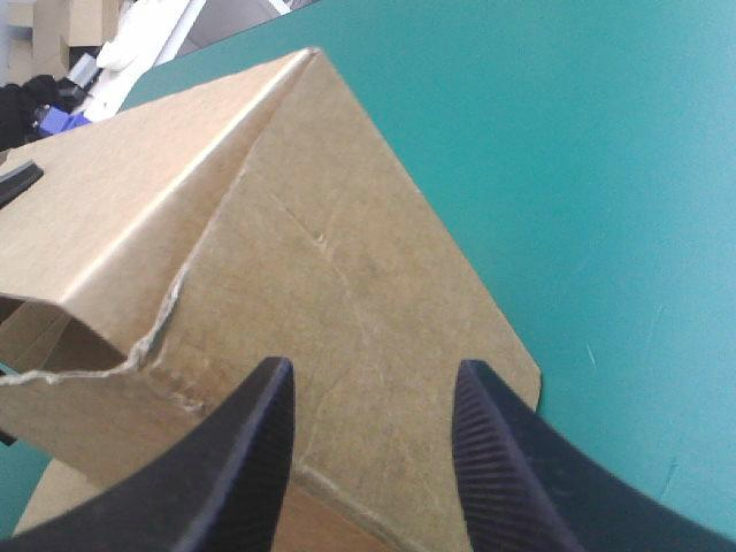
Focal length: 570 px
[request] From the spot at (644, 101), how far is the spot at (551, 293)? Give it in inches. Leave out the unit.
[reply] 4.6
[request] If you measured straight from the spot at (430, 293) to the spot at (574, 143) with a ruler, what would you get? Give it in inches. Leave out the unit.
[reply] 6.6
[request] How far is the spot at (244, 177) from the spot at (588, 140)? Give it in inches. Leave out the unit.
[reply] 9.2
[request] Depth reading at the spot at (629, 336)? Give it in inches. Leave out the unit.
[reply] 9.7
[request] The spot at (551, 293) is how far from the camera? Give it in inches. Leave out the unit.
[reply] 11.0
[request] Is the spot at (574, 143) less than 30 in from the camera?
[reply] Yep
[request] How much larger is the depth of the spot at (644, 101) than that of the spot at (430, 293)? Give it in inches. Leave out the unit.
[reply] 4.0
